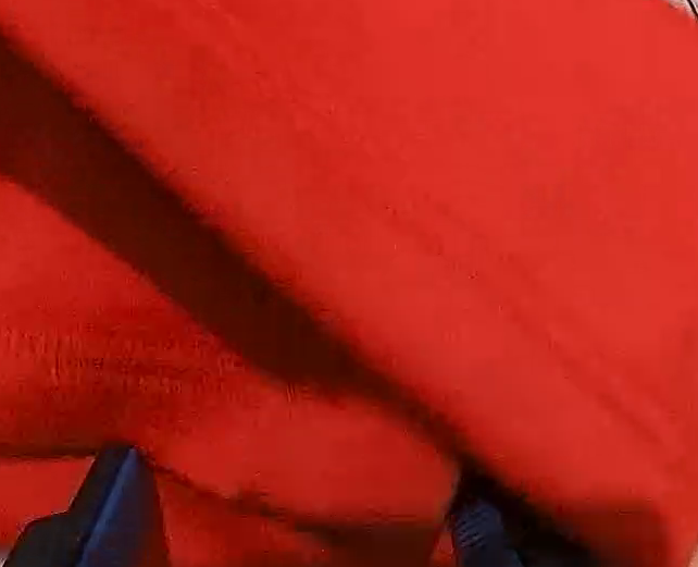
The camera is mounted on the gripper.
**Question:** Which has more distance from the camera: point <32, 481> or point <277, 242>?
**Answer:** Point <32, 481>

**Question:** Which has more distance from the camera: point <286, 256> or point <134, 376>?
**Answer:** Point <134, 376>

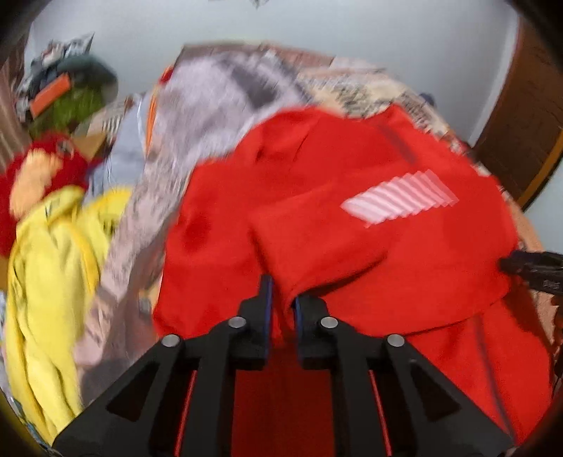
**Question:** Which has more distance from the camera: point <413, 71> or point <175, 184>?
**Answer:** Point <413, 71>

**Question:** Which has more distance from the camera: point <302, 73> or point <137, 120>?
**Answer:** Point <302, 73>

